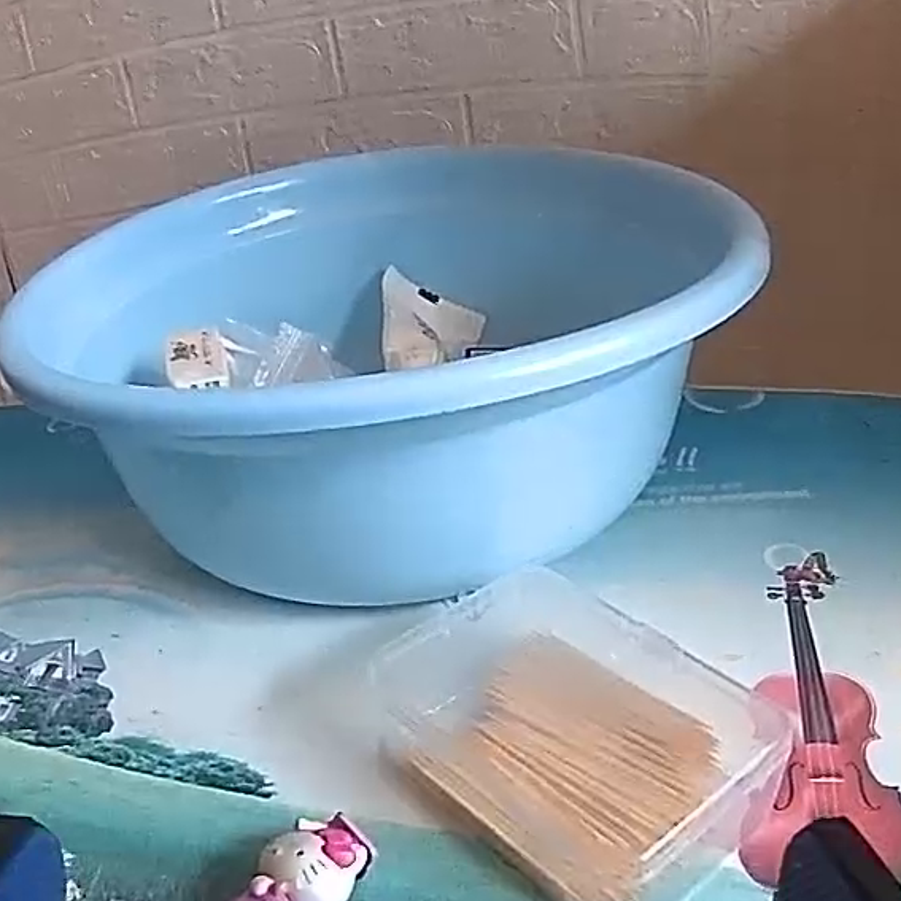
Operator: Does the blue bowl seen at (372, 383) measure less than 200 mm in width? Yes or no?
Robot: Yes
Operator: For reaching the small pink toy cat, does the blue bowl seen at (372, 383) go up or down in the picture?
Robot: Down
Operator: Identify the direction, left or right, in which the small pink toy cat must move to be horizontally centred in the picture.
Robot: Right
